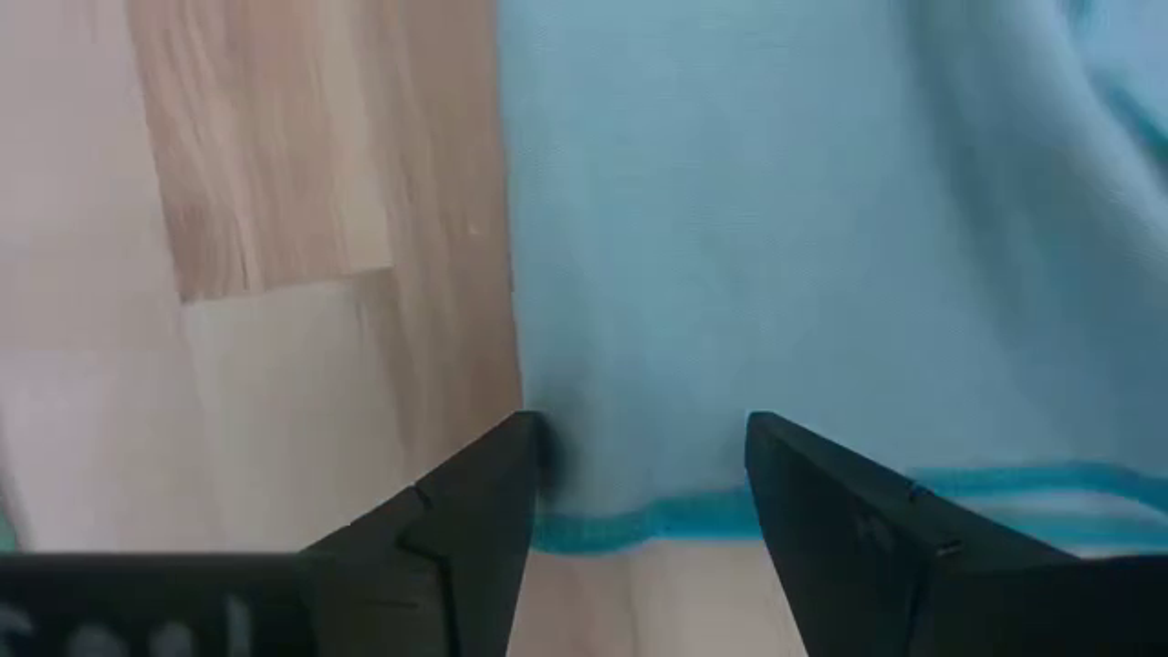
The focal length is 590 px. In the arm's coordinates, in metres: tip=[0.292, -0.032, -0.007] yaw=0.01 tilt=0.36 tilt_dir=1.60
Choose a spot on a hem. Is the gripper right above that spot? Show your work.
Hem: pixel (637, 526)
Where the gripper would land: (639, 427)
Gap right in the picture ≈ 0.000 m
Gap up in the picture ≈ -0.019 m
Picture right, in the arm's axes = (cos(yaw), sin(yaw)) = (cos(0.01), sin(0.01)) = (1.000, 0.010)
Picture up, in the arm's axes = (-sin(yaw), cos(yaw)) = (-0.010, 1.000)
Move = gap right * picture right + gap up * picture up = 0.000 * (1.000, 0.010) + (-0.019) * (-0.010, 1.000) = (0.000, -0.019) m
Target = tip + move = (0.292, -0.032) + (0.000, -0.019) = (0.292, -0.051) m
Length of the move = sqrt(0.000^2 + (-0.019)^2) = 0.019 m
Lined up (within 0.02 m)? 0.019 < 0.02, so yes
